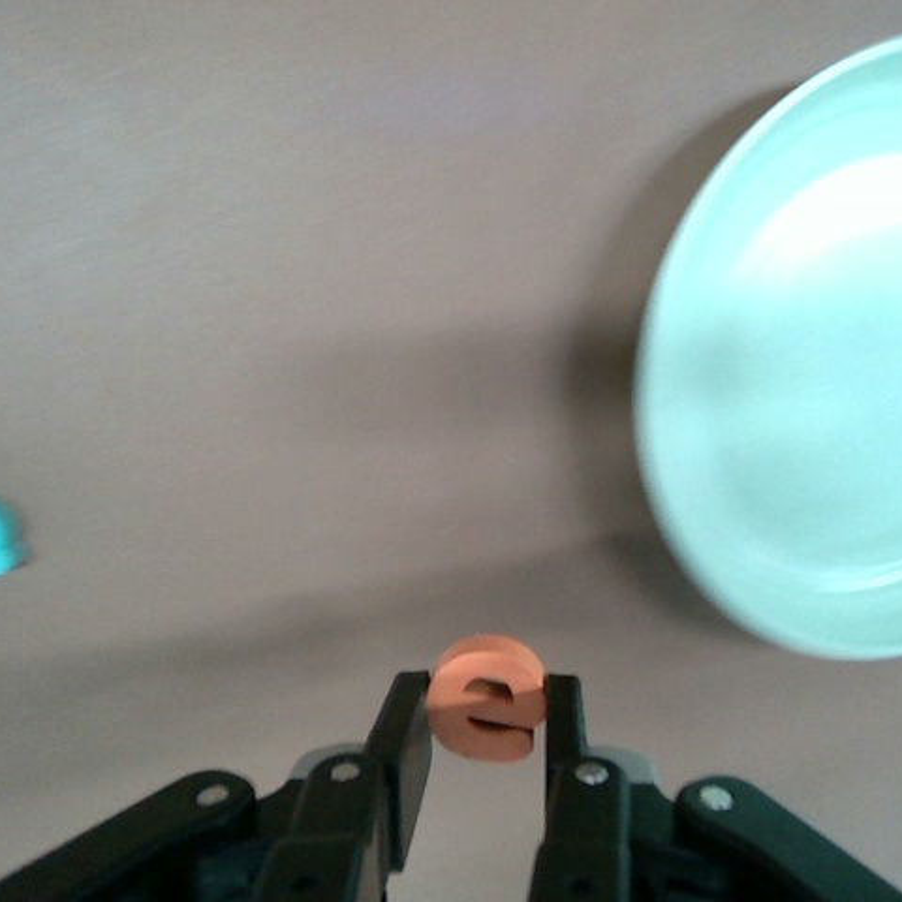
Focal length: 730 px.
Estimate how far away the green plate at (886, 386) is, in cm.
23.3
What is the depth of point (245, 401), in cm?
21.3
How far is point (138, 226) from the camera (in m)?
0.197
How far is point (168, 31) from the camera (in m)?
0.188
